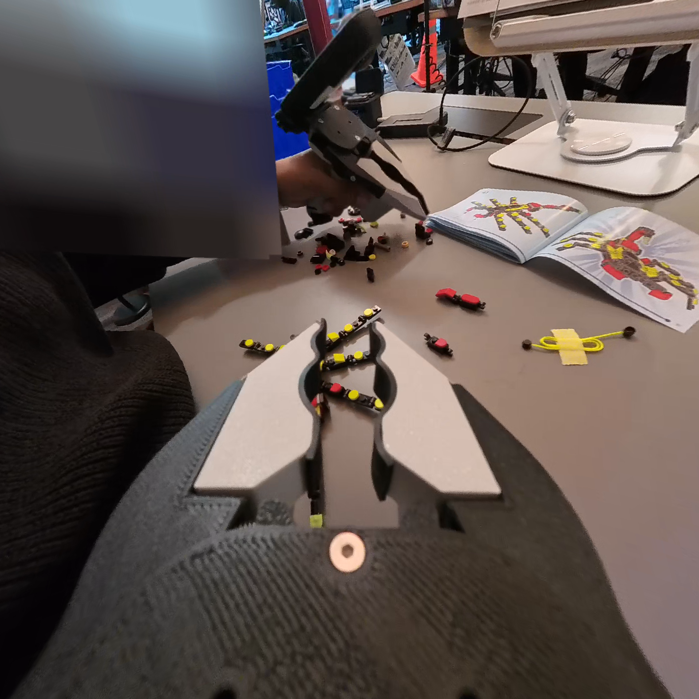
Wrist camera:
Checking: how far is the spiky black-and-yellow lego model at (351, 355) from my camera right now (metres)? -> 0.256 metres
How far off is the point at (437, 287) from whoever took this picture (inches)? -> 11.6 inches
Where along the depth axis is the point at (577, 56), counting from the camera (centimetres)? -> 151.8 centimetres
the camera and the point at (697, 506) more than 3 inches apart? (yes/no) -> yes
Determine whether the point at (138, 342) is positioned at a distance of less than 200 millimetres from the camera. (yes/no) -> no
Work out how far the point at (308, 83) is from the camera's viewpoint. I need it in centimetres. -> 27.6 centimetres
